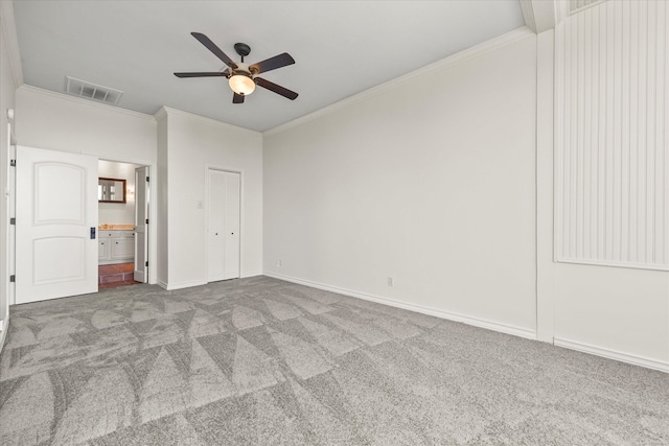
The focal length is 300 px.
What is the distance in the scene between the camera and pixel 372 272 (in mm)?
4285

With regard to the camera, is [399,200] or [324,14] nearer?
[324,14]

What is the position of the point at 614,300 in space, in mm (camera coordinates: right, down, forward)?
(2334, 646, 2537)

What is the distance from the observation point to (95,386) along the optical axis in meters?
2.06

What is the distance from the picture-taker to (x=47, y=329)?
313cm

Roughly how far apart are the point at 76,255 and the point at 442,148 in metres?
5.35

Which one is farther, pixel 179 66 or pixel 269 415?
pixel 179 66

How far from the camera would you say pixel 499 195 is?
312 cm

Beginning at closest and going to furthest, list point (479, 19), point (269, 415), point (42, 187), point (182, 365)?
point (269, 415) → point (182, 365) → point (479, 19) → point (42, 187)

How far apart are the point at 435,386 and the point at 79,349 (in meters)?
2.98

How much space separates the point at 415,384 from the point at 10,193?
5.32m

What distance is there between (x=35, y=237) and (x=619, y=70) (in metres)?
6.82

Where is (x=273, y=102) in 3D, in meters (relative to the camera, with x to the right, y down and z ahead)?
(-0.95, -1.87, 4.72)

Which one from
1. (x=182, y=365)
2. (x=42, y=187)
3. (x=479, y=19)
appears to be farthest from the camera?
(x=42, y=187)

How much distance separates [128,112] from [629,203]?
21.5ft

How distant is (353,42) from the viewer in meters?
3.15

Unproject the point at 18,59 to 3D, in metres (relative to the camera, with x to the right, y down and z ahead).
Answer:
(-3.56, -1.85, 3.42)

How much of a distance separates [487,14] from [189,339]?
405cm

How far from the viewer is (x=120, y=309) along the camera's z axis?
383 cm

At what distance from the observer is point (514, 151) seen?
9.88 feet

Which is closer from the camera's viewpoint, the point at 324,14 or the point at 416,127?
the point at 324,14

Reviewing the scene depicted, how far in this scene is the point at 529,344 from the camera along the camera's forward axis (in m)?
2.80

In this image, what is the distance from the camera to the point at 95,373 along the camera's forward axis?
7.36ft
